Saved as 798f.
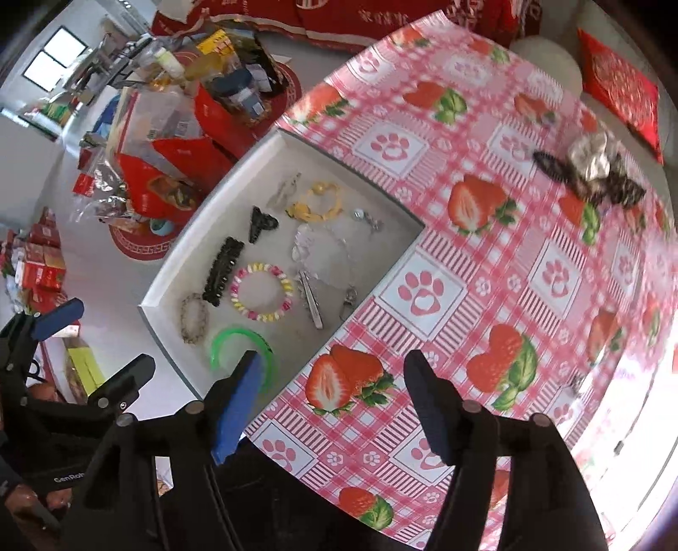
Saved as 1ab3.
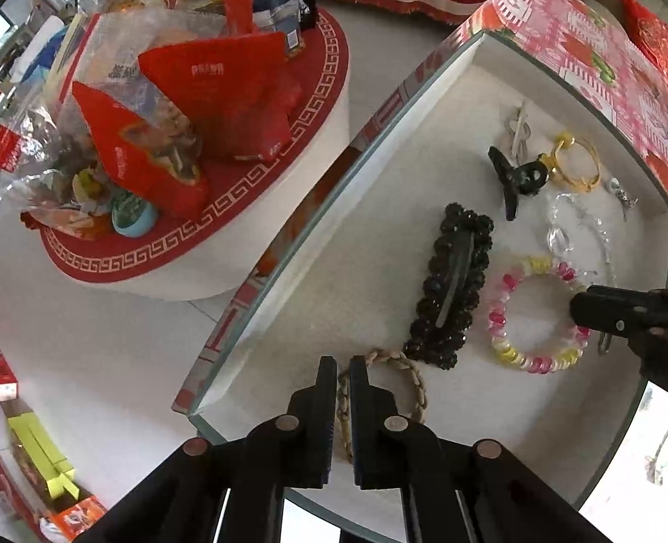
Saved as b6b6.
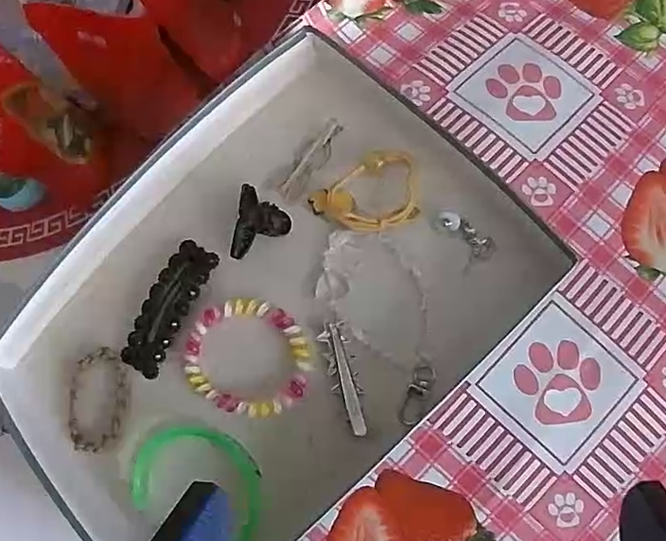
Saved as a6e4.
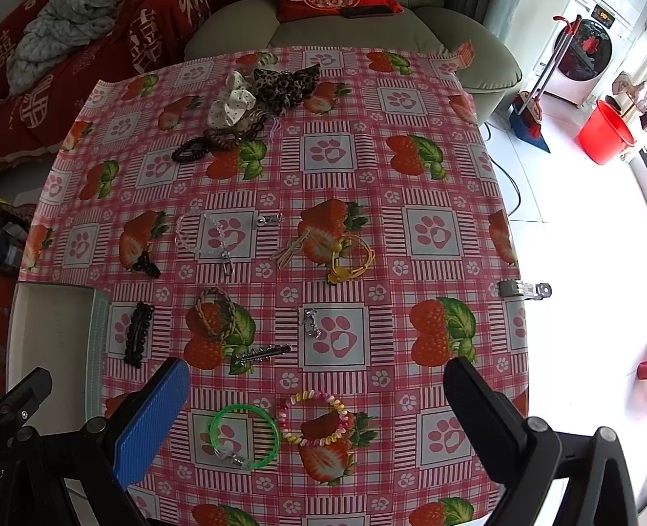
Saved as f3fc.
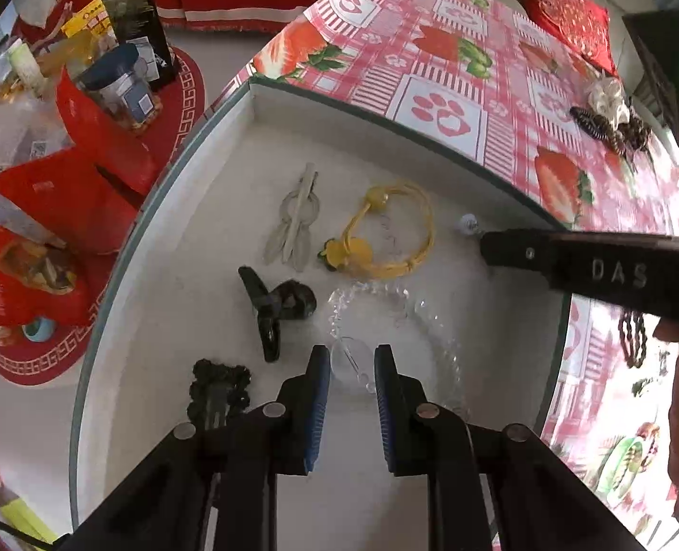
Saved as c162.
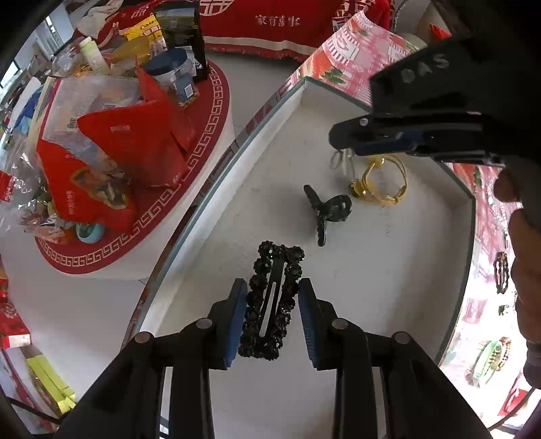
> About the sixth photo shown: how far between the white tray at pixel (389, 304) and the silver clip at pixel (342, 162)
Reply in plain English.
Best guess: 120 millimetres.
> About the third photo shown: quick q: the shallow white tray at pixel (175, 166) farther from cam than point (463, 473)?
Yes.
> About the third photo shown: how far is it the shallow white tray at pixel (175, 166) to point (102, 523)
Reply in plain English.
About 210 millimetres, straight-line.
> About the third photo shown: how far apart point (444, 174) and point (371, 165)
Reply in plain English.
I'd say 40 millimetres.
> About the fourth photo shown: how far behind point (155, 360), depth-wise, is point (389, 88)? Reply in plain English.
I'd say 143 millimetres.
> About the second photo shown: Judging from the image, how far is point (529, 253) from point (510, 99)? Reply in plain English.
114 millimetres or so.
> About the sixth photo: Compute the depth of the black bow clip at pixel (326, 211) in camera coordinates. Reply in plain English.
The depth is 131 millimetres.
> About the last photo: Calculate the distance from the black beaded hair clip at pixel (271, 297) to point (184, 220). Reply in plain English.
~68 millimetres
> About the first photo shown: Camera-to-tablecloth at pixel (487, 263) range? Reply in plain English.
Approximately 237 millimetres.
